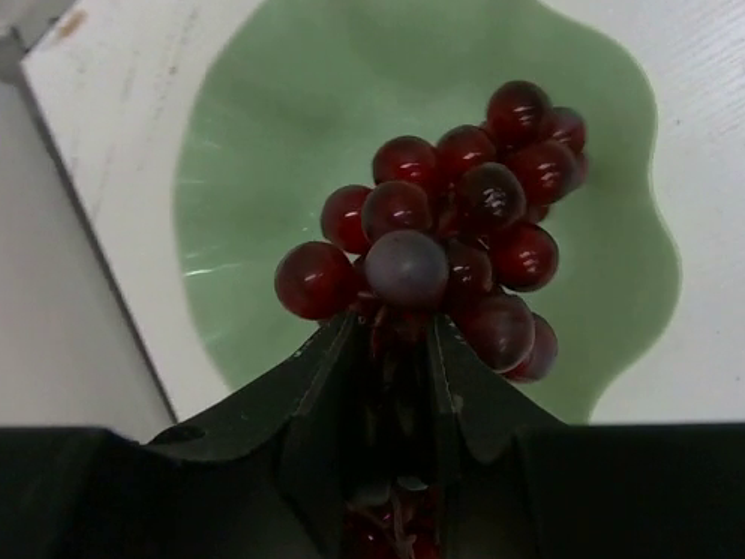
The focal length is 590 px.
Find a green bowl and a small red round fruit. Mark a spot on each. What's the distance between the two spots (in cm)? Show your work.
Green bowl: pixel (366, 51), depth ≈ 25.4 cm
Small red round fruit: pixel (546, 171), depth ≈ 16.0 cm
Gap in the image plane ≈ 8.8 cm
Depth gap = 25.4 - 16.0 = 9.4 cm
Straight-line distance = √(gap in the image plane² + depth gap²) = √(8.8² + 9.4²) = 12.9 cm
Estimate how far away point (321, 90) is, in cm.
27.0
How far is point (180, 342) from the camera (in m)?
0.373
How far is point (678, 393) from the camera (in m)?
0.259
